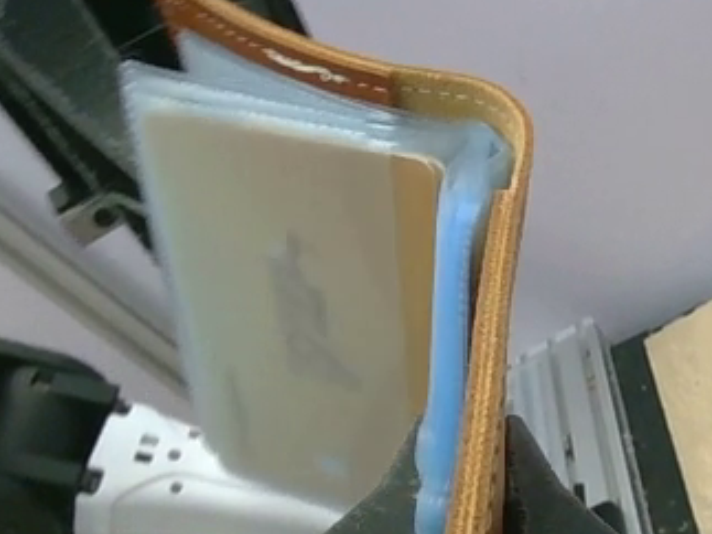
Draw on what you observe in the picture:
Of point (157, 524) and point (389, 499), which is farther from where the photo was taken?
point (157, 524)

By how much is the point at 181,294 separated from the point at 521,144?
9.3 cm

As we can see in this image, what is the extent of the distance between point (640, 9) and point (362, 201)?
1.610 ft

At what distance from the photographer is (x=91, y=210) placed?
0.225 metres

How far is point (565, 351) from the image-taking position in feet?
2.394

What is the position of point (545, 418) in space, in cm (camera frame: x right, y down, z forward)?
(15.6, 12.4, 69.4)

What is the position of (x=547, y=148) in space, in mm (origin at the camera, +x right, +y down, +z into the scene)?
(143, -88, 641)

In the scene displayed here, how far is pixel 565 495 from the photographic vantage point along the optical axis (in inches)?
3.98

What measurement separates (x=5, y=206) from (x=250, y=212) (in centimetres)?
56.9

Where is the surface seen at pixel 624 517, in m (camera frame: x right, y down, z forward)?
(0.186, 0.173, 0.570)

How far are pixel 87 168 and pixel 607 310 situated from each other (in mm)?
583

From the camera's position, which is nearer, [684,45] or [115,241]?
[684,45]

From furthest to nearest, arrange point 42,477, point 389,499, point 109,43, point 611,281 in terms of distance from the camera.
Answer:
point 611,281, point 42,477, point 109,43, point 389,499

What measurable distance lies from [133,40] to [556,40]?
18.36 inches

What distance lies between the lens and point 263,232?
0.563 feet

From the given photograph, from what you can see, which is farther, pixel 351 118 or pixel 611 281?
pixel 611 281

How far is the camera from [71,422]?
0.435 meters

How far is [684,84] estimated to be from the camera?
601 mm

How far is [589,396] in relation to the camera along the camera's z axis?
67.7 cm

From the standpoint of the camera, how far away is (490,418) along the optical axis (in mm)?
96

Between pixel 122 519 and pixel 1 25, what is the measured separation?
0.302 meters

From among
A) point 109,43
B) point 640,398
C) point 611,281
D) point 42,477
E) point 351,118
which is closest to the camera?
point 351,118

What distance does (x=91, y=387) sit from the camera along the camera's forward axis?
1.470 ft
